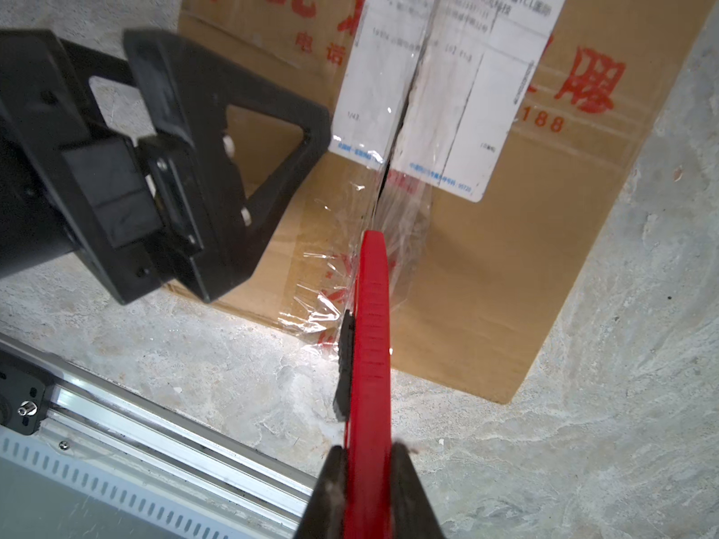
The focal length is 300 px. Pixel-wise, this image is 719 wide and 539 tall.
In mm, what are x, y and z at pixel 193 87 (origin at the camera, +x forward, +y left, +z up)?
(81, 42, 43)

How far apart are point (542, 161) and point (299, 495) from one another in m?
0.36

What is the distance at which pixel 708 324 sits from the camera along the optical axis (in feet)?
0.90

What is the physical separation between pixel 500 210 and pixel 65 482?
0.50 m

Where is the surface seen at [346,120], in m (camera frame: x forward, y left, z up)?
(0.142, 0.006, 0.062)

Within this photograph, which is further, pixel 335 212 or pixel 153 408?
pixel 153 408

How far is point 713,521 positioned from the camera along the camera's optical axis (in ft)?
1.01

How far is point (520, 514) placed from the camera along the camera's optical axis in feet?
1.04

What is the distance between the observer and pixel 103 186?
0.272 feet

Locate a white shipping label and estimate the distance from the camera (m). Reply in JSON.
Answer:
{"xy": [449, 93], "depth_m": 0.136}

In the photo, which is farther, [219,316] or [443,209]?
[219,316]

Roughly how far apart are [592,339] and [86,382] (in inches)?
19.69

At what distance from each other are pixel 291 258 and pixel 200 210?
0.197 ft

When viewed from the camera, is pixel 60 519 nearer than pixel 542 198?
No

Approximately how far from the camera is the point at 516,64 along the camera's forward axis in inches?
5.23

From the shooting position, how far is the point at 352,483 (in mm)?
66

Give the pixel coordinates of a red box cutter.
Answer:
[372,327]

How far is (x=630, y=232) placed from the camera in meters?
0.26

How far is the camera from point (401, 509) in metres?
0.06
